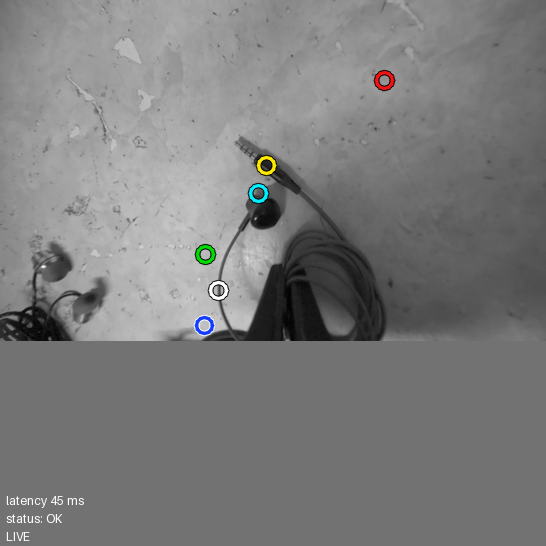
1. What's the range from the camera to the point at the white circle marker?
Roughly 0.11 m
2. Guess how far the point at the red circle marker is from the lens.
Roughly 0.08 m
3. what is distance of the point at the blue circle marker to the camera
Roughly 0.11 m
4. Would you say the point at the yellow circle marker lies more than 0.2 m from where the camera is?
No
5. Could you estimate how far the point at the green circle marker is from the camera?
Roughly 0.11 m
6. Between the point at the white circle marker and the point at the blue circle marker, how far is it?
Roughly 0.03 m
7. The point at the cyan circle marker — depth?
Roughly 0.10 m
